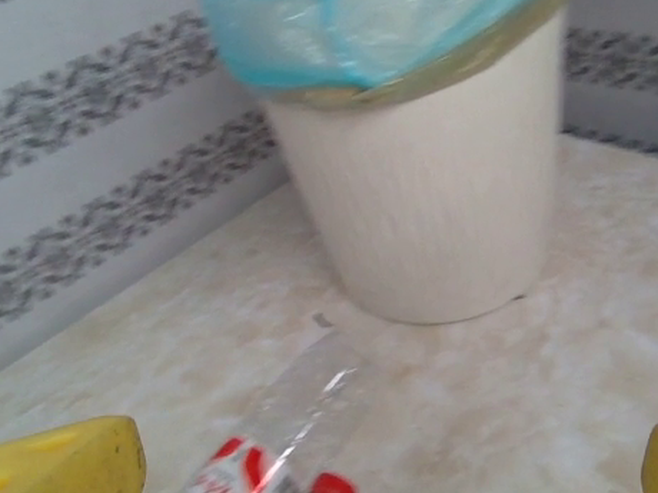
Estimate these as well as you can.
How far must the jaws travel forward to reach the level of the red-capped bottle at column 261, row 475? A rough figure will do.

About 18 cm, forward only.

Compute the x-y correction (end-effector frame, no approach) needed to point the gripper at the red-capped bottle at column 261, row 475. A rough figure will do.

Move 8 cm left and 22 cm down.

